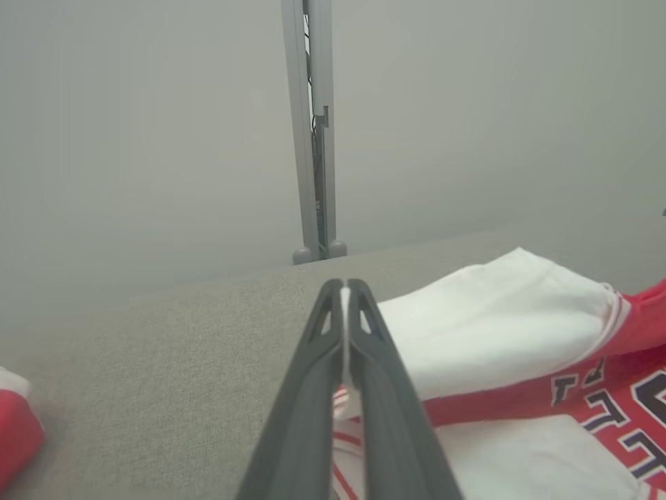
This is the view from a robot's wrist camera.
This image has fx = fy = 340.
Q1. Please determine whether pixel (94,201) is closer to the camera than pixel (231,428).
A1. no

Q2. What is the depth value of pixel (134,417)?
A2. 0.23 meters

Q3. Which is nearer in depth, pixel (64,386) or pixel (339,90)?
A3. pixel (64,386)

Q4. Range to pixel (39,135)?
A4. 0.50 meters

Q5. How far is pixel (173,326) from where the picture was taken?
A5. 0.32 meters

